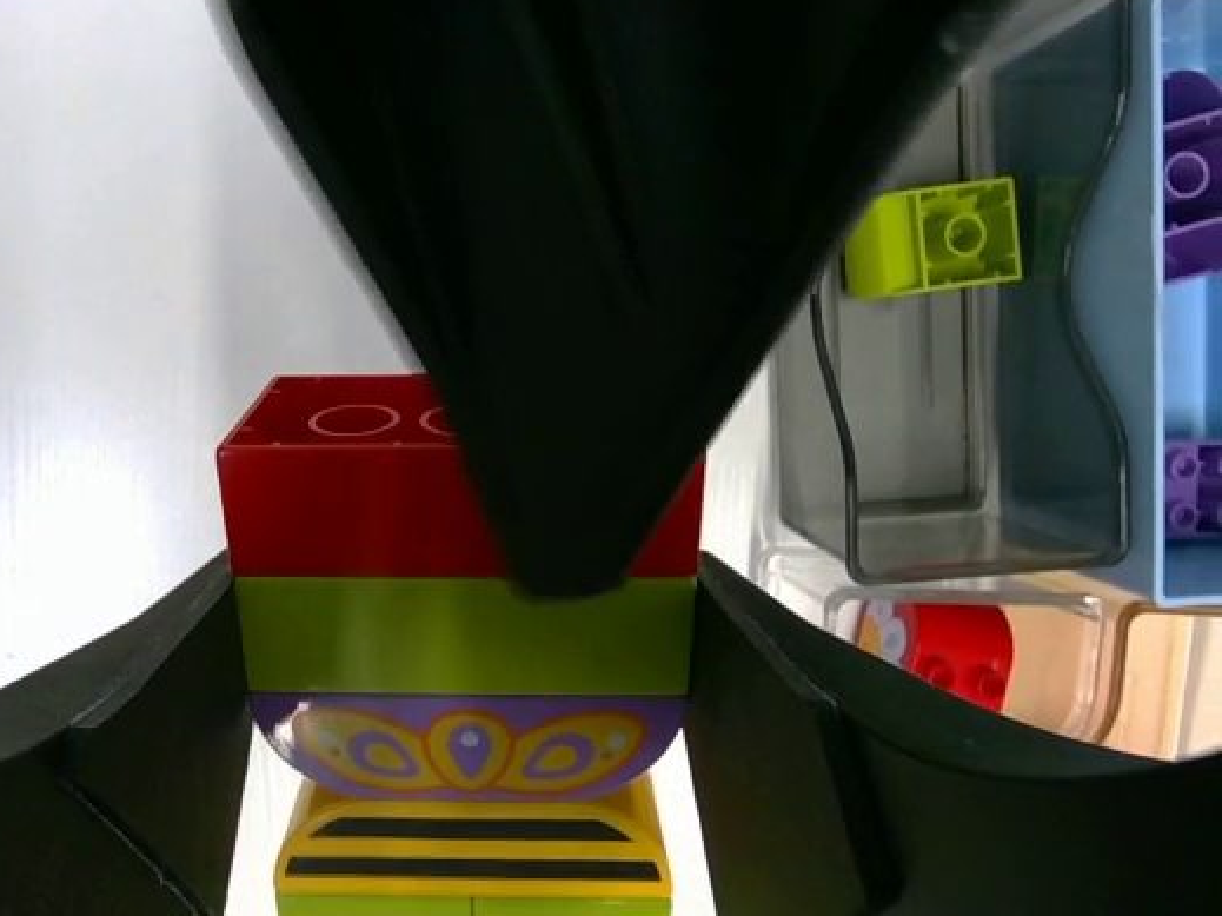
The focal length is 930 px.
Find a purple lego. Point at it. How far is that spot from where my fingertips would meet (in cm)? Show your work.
Where the fingertips would meet: at (468, 572), depth ≈ 14.9 cm
Purple lego: at (1187, 467), depth ≈ 29.4 cm
Ahead = object depth - fingertip depth = 29.4 - 14.9 = 14.5 cm
Right of the fingertips ≈ 22.8 cm
Down from the fingertips ≈ -1.2 cm
Straight-line distance = sqrt(ahead^2 + right^2 + down^2) = sqrt(14.5^2 + 22.8^2 + (-1.2)^2) = 27.0 cm
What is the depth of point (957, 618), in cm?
28.3
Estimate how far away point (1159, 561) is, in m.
0.25
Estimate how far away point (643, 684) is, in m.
0.13
